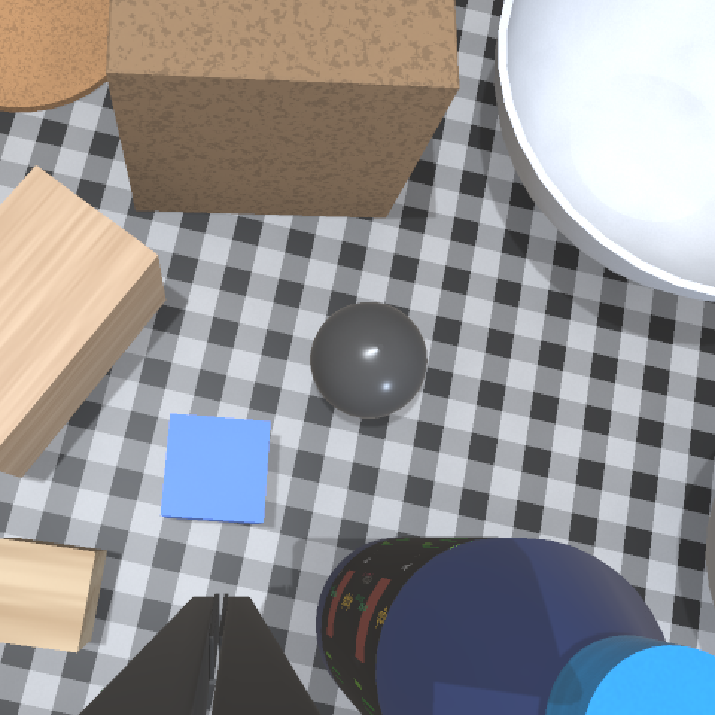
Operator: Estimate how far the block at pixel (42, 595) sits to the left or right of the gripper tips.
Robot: 0.062 meters left.
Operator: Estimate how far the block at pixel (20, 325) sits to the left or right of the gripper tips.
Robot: 0.068 meters left.
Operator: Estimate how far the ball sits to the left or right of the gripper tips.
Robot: 0.041 meters right.
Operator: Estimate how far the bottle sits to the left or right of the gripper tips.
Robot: 0.053 meters right.
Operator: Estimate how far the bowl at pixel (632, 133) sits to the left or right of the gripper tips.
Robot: 0.157 meters right.
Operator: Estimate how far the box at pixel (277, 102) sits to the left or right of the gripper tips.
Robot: 0.011 meters right.
